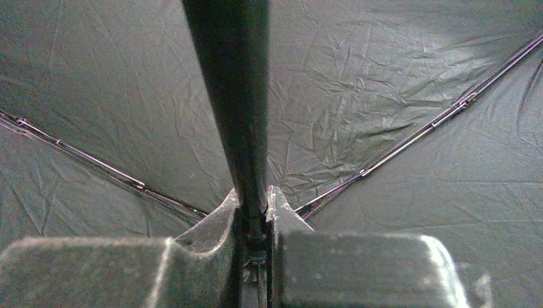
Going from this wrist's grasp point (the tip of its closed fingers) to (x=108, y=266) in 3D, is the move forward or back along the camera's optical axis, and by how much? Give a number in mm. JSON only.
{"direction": "back", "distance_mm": 118}

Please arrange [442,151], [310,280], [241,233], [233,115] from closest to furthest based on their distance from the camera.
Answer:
[310,280] → [233,115] → [241,233] → [442,151]

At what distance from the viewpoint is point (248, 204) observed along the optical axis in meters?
0.087

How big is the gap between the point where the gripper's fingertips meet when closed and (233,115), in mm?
100

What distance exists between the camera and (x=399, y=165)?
27.1cm

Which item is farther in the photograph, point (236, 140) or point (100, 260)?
point (236, 140)

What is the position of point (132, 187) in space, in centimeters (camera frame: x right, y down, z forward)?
(-13.2, 2.9, 26.0)

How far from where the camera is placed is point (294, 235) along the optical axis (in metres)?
0.035

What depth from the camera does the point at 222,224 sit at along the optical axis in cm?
8.8

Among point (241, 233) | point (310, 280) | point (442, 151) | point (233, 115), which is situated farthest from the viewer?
point (442, 151)

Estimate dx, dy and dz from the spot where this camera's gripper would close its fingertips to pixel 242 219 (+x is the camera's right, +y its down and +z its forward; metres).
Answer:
(-0.002, 0.003, -0.056)

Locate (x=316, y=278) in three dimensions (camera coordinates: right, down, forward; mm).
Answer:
(5, 13, 30)

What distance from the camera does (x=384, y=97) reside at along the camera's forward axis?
29.5cm

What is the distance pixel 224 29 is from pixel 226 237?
5.7cm

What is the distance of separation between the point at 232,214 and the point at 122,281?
0.068m

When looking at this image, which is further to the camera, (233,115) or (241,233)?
(241,233)

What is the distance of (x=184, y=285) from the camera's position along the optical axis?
0.034 m

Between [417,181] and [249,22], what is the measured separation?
270 millimetres

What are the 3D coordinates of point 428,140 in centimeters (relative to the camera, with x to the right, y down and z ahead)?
(15.8, -1.7, 27.8)

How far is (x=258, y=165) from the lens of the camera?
0.223 ft

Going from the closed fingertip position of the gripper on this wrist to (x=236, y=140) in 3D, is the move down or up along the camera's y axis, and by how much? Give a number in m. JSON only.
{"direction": "up", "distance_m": 0.021}

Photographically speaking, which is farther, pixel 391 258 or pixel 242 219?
pixel 242 219

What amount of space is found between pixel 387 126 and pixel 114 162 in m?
0.275

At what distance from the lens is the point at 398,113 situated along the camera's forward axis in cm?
28.8

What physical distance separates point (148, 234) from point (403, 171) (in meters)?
0.244

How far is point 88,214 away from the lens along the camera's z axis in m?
0.248
